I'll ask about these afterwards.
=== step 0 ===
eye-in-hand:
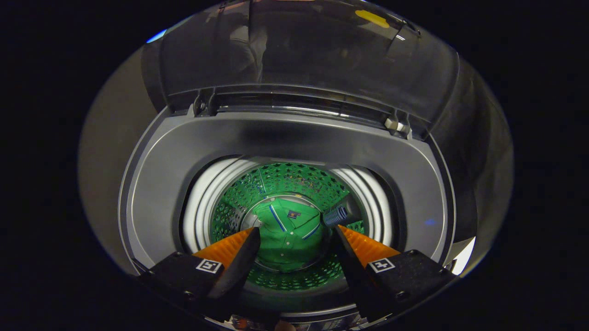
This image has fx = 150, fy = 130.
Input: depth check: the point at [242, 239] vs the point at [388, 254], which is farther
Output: the point at [242, 239]
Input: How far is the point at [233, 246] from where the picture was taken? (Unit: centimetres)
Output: 9.8 centimeters
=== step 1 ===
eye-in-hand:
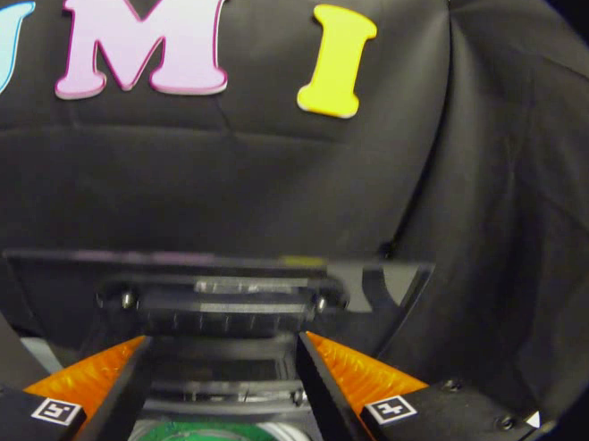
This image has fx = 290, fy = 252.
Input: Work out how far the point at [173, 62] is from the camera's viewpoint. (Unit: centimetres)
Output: 45.3 centimeters
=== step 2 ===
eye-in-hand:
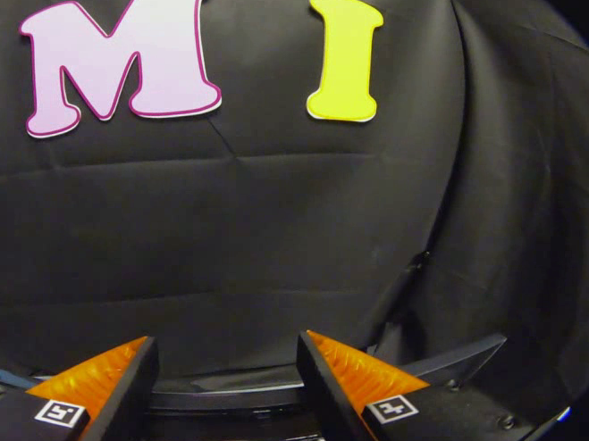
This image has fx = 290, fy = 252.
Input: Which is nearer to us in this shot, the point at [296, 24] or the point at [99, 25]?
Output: the point at [99, 25]
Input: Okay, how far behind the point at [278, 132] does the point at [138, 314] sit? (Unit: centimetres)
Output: 9.7 centimeters
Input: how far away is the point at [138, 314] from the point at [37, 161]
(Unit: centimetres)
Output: 47.7 centimeters
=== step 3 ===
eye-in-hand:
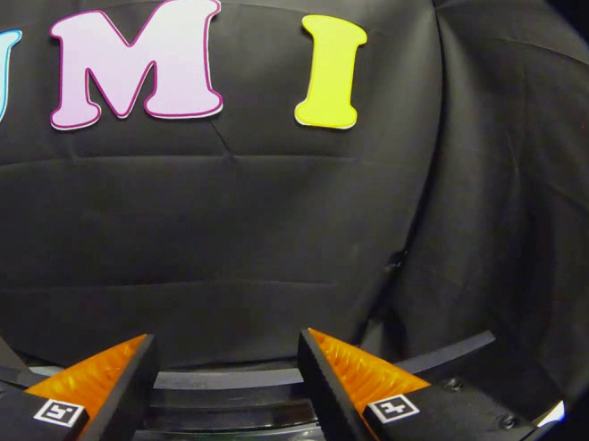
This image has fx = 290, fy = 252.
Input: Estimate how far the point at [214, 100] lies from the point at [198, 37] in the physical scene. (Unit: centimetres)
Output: 16.5 centimeters
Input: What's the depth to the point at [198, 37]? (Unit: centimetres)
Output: 44.2 centimeters
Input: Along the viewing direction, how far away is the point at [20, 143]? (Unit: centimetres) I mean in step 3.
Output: 38.4 centimeters
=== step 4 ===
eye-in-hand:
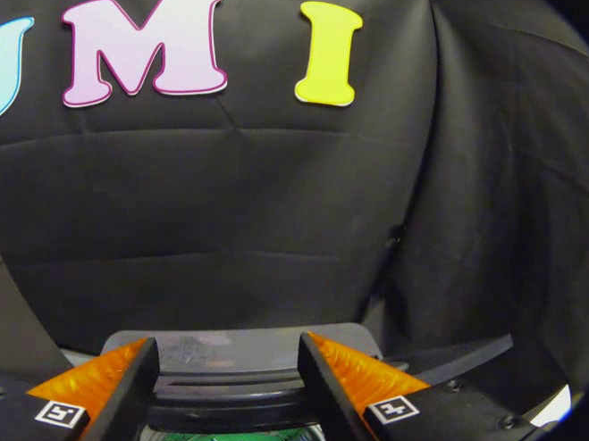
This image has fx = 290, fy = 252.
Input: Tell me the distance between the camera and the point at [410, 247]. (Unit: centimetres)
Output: 86.6 centimeters
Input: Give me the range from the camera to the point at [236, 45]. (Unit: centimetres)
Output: 50.3 centimeters
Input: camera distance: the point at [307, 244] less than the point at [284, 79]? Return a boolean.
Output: false
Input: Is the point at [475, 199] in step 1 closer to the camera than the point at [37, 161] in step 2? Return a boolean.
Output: false
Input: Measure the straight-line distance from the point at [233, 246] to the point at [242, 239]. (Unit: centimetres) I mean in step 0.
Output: 1.5 centimeters
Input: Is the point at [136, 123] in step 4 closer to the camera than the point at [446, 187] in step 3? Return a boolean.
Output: true
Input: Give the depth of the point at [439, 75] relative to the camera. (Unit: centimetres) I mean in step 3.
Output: 64.5 centimeters
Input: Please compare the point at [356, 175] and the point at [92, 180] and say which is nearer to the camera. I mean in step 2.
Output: the point at [92, 180]
